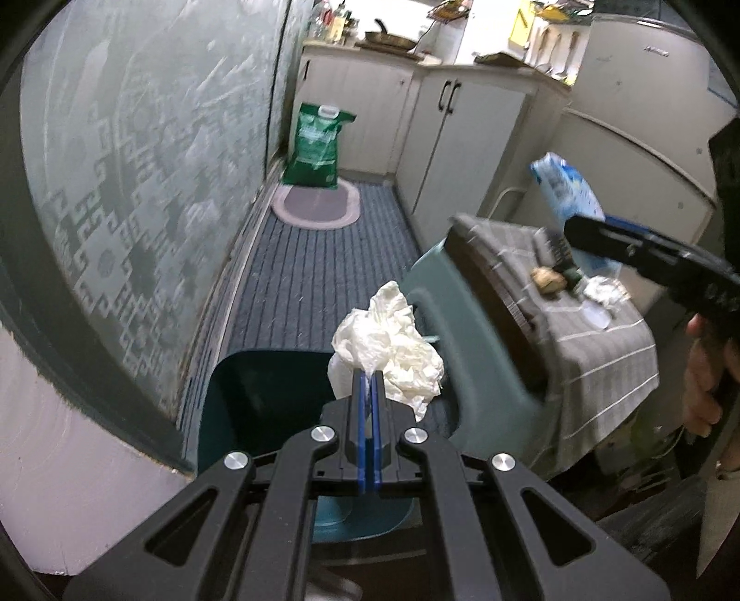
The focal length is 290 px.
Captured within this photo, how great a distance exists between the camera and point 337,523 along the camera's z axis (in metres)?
0.409

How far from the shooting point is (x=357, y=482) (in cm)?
6.8

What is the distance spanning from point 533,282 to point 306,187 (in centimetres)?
124.1

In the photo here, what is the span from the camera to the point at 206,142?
378mm

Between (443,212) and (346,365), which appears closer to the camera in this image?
(346,365)

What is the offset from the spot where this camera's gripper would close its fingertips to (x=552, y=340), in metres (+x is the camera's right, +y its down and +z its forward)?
(0.131, -0.011, 0.038)

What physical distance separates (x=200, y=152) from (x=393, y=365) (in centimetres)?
47.0

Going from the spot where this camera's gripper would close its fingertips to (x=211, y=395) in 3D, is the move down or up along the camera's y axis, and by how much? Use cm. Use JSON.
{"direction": "down", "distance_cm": 6.7}

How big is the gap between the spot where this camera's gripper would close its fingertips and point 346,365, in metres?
0.012

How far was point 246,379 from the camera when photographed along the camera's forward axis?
1.136 feet

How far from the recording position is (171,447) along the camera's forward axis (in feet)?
1.028

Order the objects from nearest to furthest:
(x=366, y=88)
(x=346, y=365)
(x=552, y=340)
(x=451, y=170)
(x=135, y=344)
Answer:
(x=346, y=365) → (x=552, y=340) → (x=135, y=344) → (x=451, y=170) → (x=366, y=88)

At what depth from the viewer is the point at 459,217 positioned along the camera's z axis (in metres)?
0.265

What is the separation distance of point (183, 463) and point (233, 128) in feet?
2.179

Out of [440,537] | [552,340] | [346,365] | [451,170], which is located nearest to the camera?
[440,537]

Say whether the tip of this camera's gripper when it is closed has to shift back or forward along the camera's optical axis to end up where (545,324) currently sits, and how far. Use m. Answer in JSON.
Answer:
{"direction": "forward", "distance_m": 0.046}

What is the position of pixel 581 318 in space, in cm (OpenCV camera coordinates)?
(22.4, 1.2, 23.5)

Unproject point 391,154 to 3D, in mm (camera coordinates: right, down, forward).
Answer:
(128, -803, 1342)

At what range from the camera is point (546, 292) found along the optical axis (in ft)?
0.814

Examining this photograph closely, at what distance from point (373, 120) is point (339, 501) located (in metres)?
1.489

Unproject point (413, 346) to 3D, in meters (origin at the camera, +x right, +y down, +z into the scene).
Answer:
(0.023, 0.020, 0.141)

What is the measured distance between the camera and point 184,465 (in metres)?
0.335

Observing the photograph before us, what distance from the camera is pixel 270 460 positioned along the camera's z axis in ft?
0.239

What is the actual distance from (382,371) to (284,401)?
330mm

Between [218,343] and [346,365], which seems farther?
[218,343]

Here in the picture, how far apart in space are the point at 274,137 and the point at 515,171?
3.519ft
